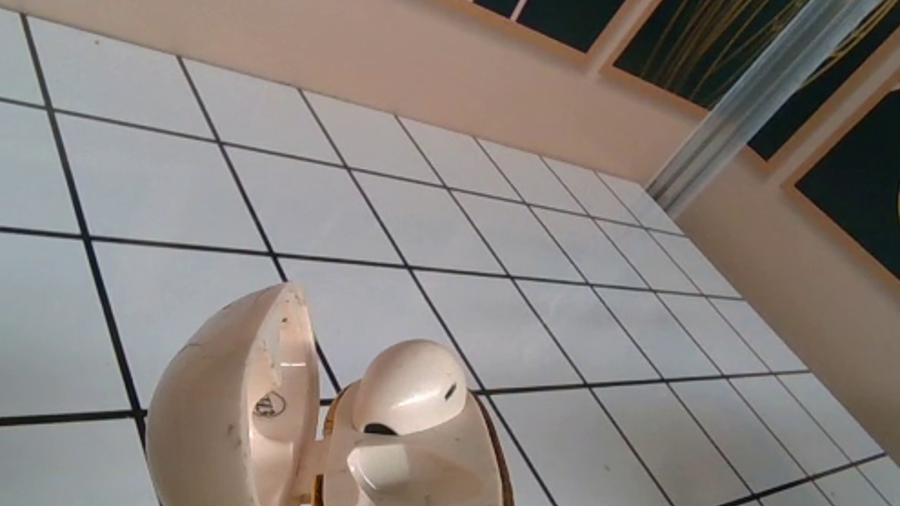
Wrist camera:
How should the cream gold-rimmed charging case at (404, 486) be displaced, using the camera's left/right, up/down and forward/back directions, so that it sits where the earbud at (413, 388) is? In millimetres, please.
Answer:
Right 1mm; up 11mm; forward 8mm.
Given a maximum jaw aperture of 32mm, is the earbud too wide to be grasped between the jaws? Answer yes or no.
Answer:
No.
